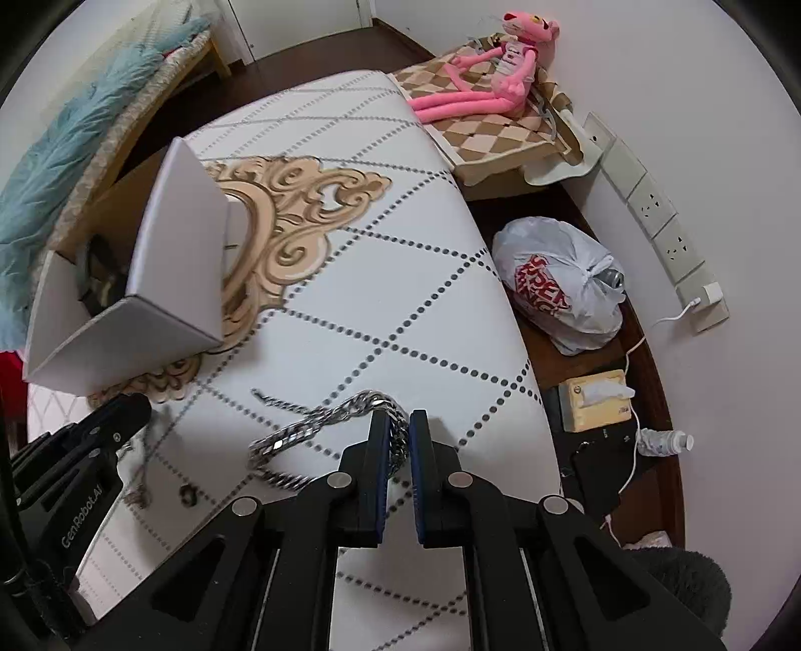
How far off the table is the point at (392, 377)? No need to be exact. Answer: 0 mm
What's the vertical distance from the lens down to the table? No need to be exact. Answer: 141 mm
